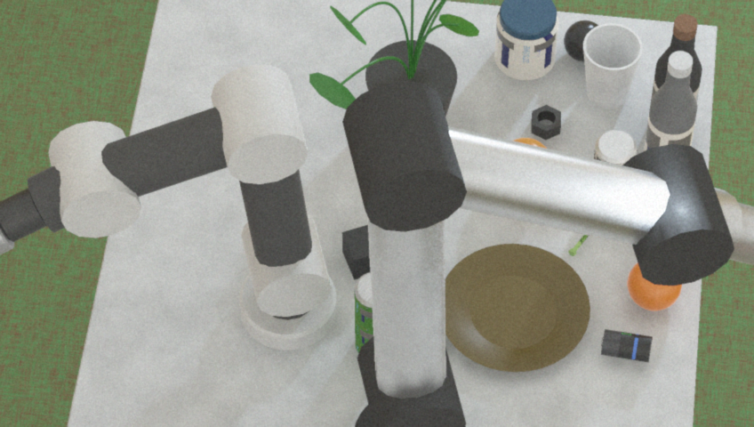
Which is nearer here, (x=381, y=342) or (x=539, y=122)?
(x=381, y=342)

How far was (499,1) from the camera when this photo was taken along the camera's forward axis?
473.9 cm

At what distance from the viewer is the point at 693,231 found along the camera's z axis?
9.370ft

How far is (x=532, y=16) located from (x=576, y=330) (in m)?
0.448

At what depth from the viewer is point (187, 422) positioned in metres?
3.300

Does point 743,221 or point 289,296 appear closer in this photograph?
point 743,221

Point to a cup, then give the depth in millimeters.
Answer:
[610,63], 3581 millimeters

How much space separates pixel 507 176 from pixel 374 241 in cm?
17.3

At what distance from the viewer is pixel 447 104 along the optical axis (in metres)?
3.468

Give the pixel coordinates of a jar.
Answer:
(526, 38)

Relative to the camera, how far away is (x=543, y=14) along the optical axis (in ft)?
11.606

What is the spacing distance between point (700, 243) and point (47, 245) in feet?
5.921

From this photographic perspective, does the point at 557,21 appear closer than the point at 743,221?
No

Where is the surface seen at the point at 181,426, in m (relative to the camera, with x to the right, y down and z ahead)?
(-0.242, 0.264, 3.296)

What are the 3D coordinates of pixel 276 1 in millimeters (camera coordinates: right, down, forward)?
(-139, -293, 3680)

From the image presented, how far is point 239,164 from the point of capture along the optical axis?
9.918 ft

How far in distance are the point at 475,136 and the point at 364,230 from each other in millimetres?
646

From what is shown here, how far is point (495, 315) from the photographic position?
3.384m

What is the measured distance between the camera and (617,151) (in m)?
3.369
